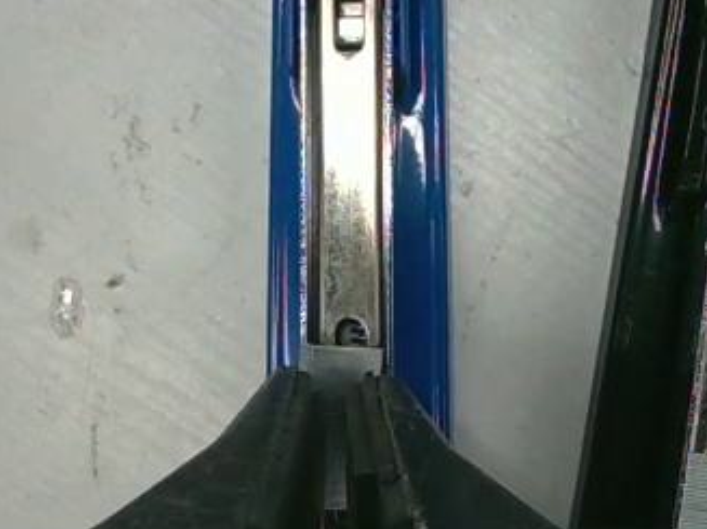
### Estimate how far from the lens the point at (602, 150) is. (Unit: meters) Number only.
0.182

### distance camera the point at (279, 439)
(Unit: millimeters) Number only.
110

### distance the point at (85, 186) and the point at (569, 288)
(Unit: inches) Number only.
3.9

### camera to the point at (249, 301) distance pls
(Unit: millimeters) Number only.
188

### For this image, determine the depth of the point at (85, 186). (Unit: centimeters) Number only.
19.1

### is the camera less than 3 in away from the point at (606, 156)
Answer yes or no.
No.

